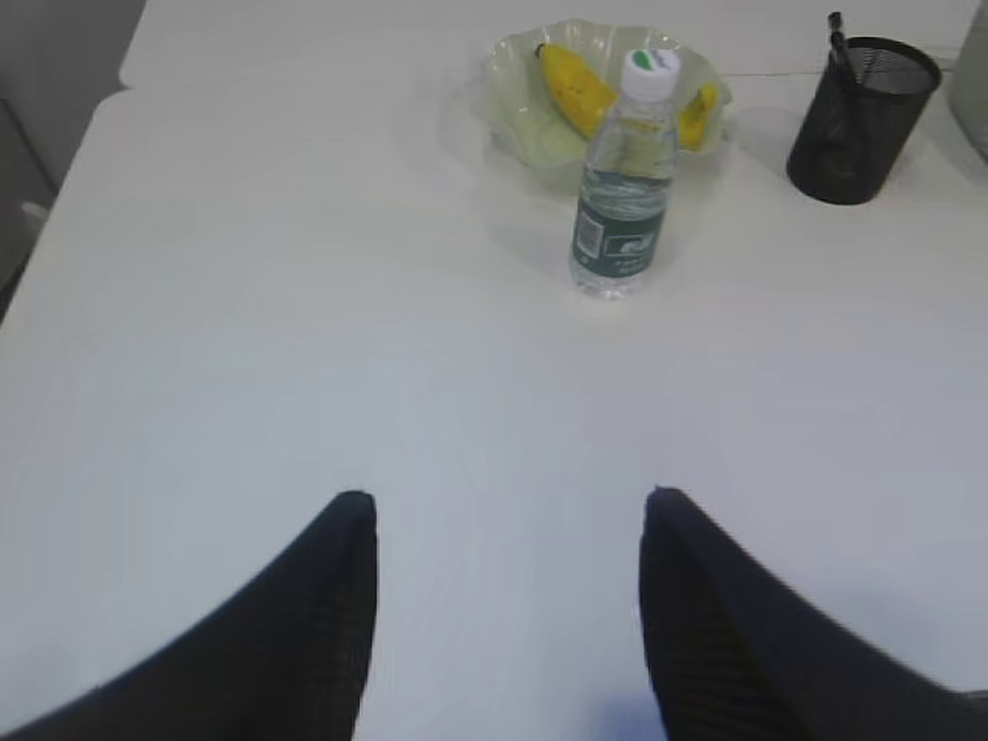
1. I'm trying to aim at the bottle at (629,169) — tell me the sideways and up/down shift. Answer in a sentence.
Lining the jaws up with the bottle at (629,169) requires a translation of 3.1 in to the right and 0.2 in up.
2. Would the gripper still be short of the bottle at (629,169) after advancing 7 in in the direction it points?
yes
